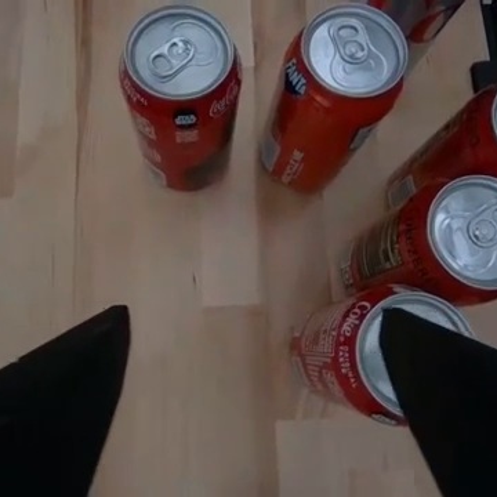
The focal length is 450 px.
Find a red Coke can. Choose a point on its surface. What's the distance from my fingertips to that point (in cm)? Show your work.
Where the fingertips would meet: pixel (259, 330), depth ≈ 11.0 cm
Red Coke can: pixel (456, 246), depth ≈ 20.5 cm
Forward = object depth - fingertip depth = 20.5 - 11.0 = 9.5 cm
Right of the fingertips ≈ 10.0 cm
Down from the fingertips ≈ -2.2 cm
Straight-line distance = sqrt(forward^2 + right^2 + down^2) = sqrt(9.5^2 + 10.0^2 + (-2.2)^2) = 14.0 cm
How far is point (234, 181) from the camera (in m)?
0.337
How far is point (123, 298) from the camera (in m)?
0.317
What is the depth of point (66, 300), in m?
0.315
